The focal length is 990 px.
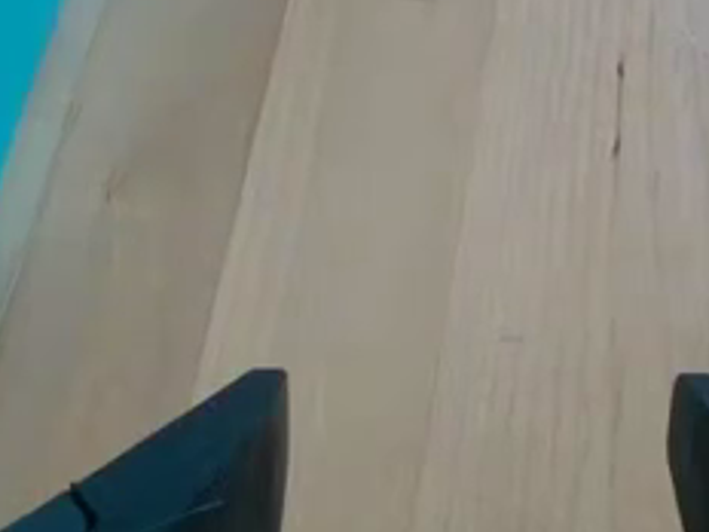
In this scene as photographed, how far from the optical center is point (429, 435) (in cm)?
17.5

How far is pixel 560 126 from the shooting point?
0.189 meters

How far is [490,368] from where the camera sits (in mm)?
176

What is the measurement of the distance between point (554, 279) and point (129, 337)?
0.279ft

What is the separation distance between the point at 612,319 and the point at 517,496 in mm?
35

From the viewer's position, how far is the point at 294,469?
0.593ft

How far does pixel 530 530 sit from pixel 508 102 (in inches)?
3.22

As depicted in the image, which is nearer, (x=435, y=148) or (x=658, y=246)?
(x=658, y=246)

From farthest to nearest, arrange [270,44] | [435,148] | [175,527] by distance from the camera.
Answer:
1. [270,44]
2. [435,148]
3. [175,527]

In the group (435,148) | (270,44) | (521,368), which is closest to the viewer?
(521,368)

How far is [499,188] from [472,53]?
31 mm

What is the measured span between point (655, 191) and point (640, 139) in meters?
0.011

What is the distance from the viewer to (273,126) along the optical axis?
208 mm

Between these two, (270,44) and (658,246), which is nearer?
(658,246)

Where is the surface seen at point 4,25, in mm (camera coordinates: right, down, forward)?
(-76, -53, 217)

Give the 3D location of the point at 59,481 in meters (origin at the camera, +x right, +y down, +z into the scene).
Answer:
(-0.057, 0.042, 0.194)

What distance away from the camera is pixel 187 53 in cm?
22.2

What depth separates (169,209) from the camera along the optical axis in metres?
0.209

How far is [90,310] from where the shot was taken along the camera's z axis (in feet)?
0.674

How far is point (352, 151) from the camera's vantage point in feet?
0.658

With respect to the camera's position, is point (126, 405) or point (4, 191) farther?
point (4, 191)

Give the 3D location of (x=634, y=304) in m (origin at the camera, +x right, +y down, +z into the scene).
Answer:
(0.049, 0.007, 0.173)

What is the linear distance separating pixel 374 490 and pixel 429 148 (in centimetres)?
6.7
